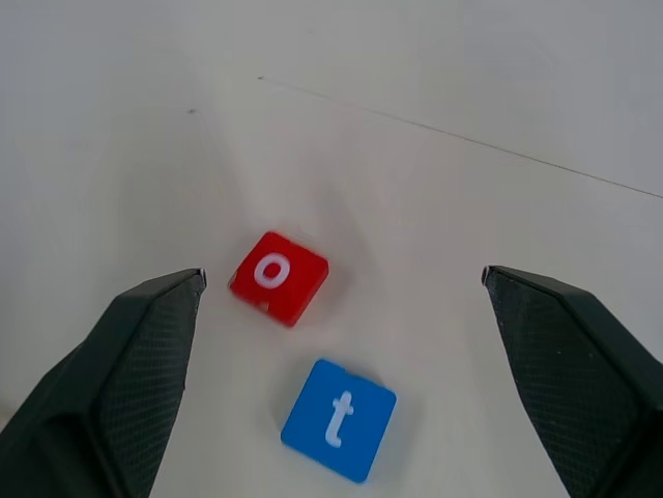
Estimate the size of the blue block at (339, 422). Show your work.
Physical size ≈ 3.1 cm
Edge pixels: (320, 463), (361, 377)
Size in pixels = sqrt((361 - 320)^2 + (463 - 377)^2) = 95 px
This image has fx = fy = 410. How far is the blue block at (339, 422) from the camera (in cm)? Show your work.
Depth = focal length * physical size / size in pixels = 410 * 3.1 / 95 = 13.4 cm
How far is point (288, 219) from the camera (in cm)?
19.0
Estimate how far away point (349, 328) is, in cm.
16.1
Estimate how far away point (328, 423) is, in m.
0.140
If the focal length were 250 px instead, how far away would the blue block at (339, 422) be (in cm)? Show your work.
Depth = focal length * physical size / size in pixels = 250 * 3.1 / 95 = 8.2 cm
